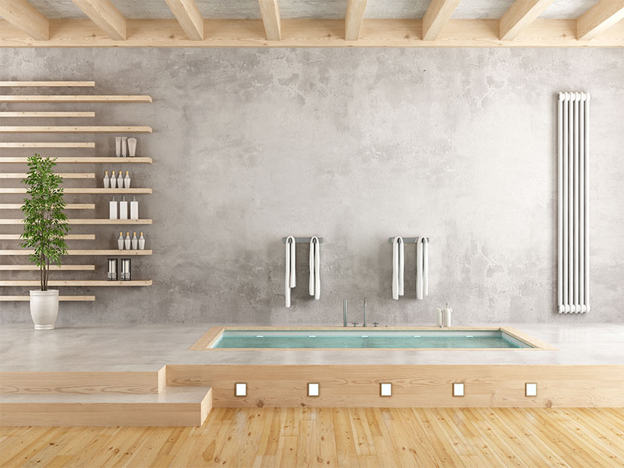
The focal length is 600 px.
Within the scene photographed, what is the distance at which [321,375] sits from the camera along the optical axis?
4145 mm

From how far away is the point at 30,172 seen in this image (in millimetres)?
5551

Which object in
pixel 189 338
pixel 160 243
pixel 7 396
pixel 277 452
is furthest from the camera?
pixel 160 243

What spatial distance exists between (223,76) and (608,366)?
170 inches

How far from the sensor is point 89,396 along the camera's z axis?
3918 millimetres

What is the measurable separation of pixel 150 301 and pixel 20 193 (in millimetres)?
1661

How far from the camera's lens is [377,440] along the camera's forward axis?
3506 millimetres

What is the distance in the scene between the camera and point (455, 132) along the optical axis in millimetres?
6086

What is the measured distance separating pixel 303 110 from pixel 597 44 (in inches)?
118

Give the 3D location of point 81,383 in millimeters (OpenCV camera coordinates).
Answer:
(-1520, 985, 3975)

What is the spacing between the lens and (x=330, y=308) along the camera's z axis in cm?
609

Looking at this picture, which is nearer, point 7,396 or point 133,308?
point 7,396

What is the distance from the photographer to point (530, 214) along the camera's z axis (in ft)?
20.0

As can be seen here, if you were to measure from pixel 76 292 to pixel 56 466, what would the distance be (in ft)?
10.6

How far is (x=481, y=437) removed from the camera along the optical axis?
3553 millimetres

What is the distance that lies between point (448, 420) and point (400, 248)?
2279 mm

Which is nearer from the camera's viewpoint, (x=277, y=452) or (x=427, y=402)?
(x=277, y=452)

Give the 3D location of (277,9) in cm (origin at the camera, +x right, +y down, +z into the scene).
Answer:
(-31, -197, 530)

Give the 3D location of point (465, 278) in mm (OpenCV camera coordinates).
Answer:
(1551, 454, 6098)

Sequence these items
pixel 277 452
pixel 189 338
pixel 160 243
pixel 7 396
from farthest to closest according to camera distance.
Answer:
pixel 160 243 > pixel 189 338 > pixel 7 396 > pixel 277 452

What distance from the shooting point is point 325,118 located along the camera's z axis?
6.07 meters

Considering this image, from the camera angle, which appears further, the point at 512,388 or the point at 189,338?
the point at 189,338

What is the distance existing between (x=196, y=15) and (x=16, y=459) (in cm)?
404
